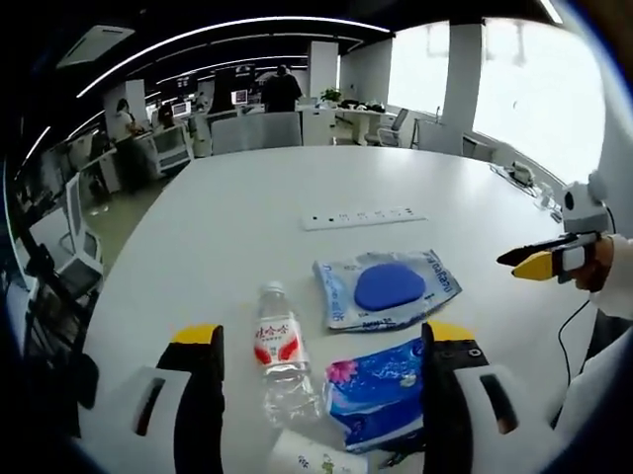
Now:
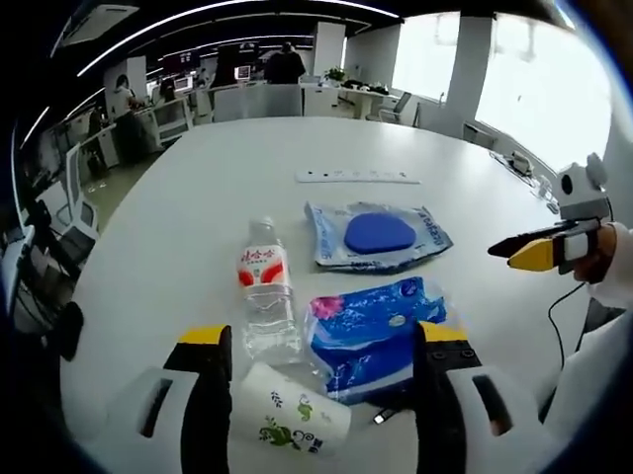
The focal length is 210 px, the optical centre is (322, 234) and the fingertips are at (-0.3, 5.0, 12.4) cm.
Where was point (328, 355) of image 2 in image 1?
[345, 418]
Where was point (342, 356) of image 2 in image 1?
[358, 418]
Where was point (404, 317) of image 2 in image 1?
[415, 376]
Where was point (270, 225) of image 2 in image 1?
[280, 292]
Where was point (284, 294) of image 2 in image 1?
[301, 370]
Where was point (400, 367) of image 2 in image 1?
[411, 420]
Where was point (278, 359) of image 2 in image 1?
[299, 422]
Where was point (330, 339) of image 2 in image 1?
[347, 404]
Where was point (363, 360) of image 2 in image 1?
[377, 419]
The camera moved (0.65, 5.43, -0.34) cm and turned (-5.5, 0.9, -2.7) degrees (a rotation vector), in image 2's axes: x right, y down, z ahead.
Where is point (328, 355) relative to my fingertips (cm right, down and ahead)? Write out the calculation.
In image 1: (345, 418)
Lens distortion: too large to triangulate
Depth by eye: about 15.3 cm
Right of the camera: about 0.5 cm
Down from the camera: about 10.0 cm
From the fingertips = (right, down, depth) - fingertips = (0.5, 10.0, 15.3) - (-0.3, 5.0, 12.4) = (0.8, 5.0, 2.9) cm
Between the fingers? no
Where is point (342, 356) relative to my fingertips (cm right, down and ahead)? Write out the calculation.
In image 1: (358, 418)
Lens distortion: too large to triangulate
Depth by eye: about 15.5 cm
Right of the camera: about 1.7 cm
Down from the camera: about 10.3 cm
From the fingertips = (right, down, depth) - fingertips = (1.7, 10.3, 15.5) - (-0.3, 5.0, 12.4) = (2.0, 5.3, 3.1) cm
Between the fingers? no
